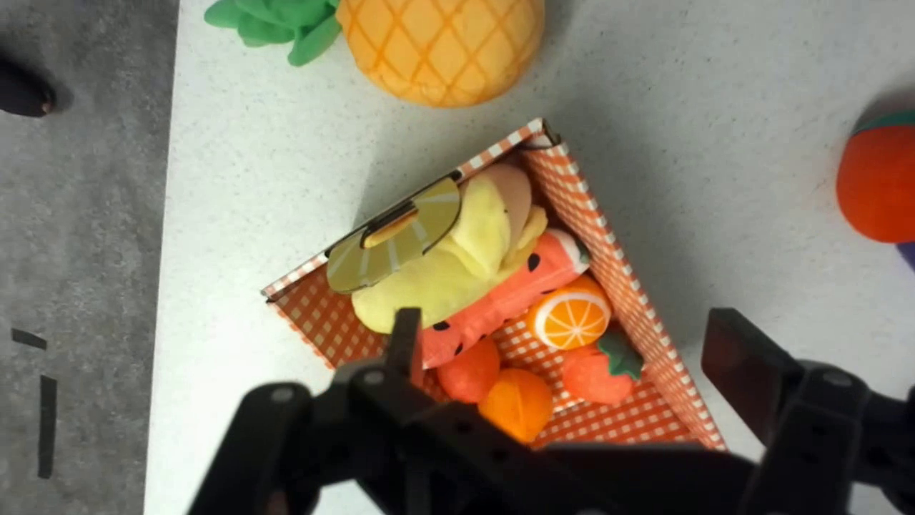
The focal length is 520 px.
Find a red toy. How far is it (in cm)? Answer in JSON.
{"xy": [883, 187], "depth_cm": 28.5}
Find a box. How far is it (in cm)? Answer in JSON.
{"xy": [648, 329], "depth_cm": 29.9}
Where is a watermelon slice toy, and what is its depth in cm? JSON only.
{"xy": [493, 300], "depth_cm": 33.3}
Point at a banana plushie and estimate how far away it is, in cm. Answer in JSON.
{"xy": [421, 289], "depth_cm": 28.0}
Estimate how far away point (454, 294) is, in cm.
28.6
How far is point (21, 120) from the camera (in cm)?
123.7
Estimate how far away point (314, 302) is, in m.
0.308
